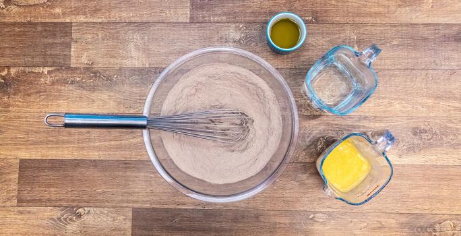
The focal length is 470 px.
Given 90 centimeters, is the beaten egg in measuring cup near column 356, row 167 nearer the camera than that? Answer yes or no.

Yes

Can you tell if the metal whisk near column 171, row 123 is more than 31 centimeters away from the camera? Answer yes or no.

Yes

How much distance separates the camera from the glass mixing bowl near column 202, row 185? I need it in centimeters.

70.6 centimeters

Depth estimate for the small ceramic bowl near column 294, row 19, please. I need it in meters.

0.715 meters

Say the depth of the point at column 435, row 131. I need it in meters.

0.729 meters

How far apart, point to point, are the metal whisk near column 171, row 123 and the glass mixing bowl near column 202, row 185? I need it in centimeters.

10.5 centimeters

